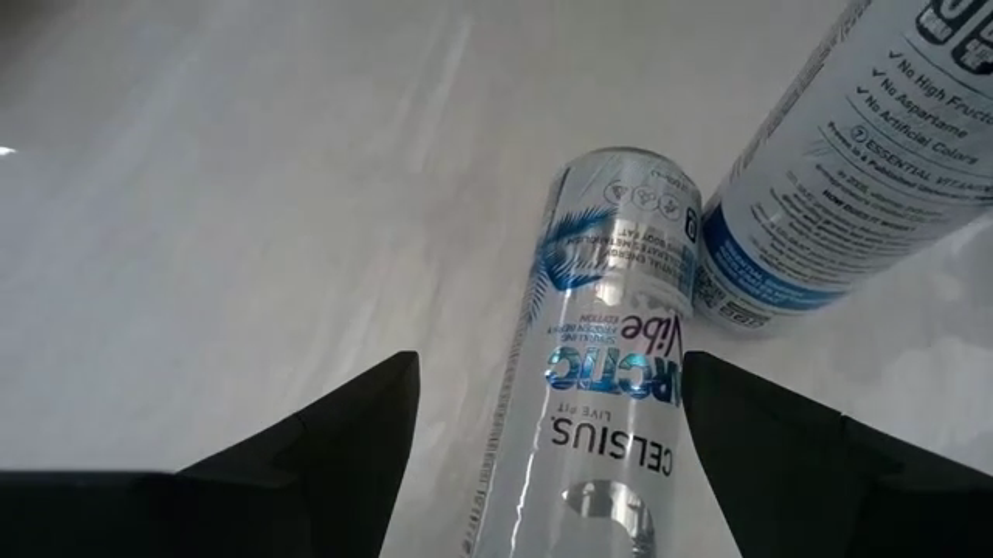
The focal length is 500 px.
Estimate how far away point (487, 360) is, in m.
0.196
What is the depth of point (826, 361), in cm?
19.9
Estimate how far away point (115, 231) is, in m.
0.214
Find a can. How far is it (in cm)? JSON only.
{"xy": [860, 179], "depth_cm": 11.5}
